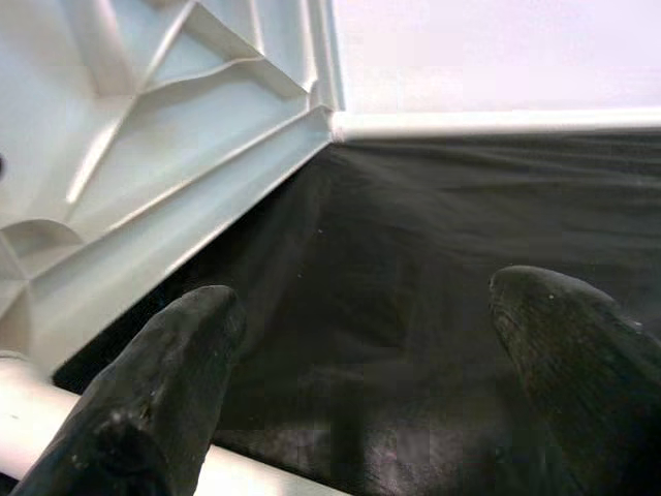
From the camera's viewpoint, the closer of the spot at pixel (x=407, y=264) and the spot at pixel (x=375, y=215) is the spot at pixel (x=407, y=264).
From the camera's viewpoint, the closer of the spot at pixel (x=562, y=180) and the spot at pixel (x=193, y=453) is the spot at pixel (x=193, y=453).
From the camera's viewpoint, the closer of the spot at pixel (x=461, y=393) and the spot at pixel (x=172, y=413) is the spot at pixel (x=172, y=413).
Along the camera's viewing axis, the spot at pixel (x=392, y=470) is 0.165 m out.
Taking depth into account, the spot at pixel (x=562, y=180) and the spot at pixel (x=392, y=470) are 0.336 m apart.
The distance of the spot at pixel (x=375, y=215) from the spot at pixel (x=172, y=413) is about 0.320 m.
